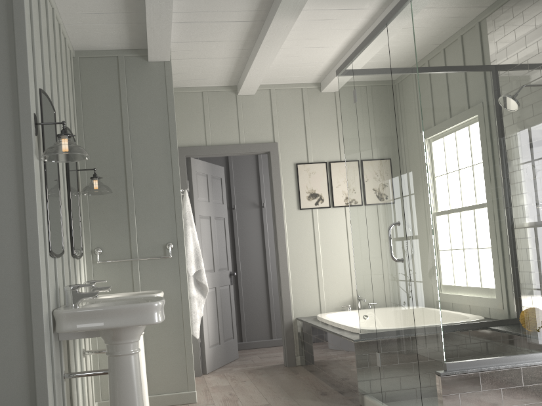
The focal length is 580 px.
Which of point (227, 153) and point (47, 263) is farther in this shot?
point (227, 153)

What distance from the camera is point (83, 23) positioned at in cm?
400

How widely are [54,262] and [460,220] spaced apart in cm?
210

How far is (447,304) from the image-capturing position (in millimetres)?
2875

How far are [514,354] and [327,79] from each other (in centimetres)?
345

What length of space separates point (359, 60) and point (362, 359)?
6.57 feet

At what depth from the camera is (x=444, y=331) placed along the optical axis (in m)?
2.86

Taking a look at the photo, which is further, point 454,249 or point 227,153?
point 227,153

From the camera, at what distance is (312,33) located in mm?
4606

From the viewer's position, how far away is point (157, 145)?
454 cm

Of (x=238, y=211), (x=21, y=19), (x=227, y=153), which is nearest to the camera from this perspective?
(x=21, y=19)

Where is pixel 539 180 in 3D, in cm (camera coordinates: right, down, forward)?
(137, -11, 304)

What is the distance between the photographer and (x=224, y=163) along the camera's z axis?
22.9 feet

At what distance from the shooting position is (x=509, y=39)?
3.09 m

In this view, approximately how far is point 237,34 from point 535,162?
240 cm

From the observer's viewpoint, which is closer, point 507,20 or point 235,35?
point 507,20

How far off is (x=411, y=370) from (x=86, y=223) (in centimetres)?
258

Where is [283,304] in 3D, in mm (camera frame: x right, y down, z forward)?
(116, 982, 5605)

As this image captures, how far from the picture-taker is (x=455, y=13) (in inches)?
120

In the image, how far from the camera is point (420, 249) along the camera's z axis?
304cm

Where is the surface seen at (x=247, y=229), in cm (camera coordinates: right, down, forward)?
(-29, 32, 696)

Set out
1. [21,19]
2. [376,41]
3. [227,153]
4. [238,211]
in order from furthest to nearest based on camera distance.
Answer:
1. [238,211]
2. [227,153]
3. [376,41]
4. [21,19]

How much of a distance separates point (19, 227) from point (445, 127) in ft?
6.95
